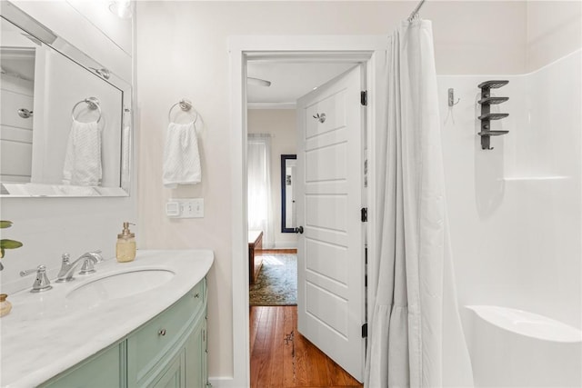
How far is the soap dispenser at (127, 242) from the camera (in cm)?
136.8
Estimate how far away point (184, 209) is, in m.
1.671
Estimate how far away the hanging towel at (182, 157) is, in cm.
159.8
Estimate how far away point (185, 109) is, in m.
1.652
